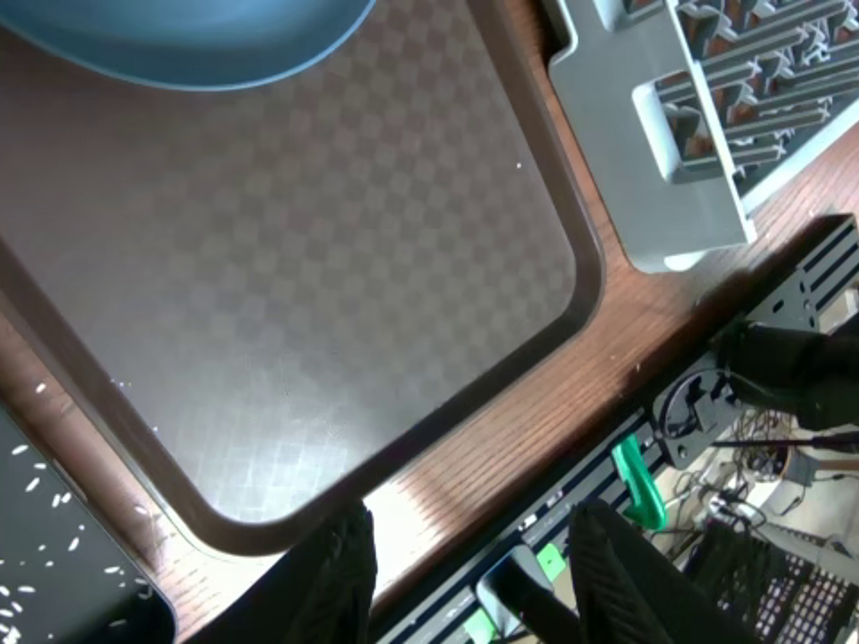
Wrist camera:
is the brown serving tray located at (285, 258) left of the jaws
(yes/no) Yes
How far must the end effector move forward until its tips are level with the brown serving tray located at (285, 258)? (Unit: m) 0.221 m
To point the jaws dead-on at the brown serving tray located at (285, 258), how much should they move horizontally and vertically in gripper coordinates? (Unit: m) 0.096 m to the left, 0.033 m down
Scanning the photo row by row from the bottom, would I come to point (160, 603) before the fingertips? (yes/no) Yes
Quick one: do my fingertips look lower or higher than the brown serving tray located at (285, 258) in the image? Lower
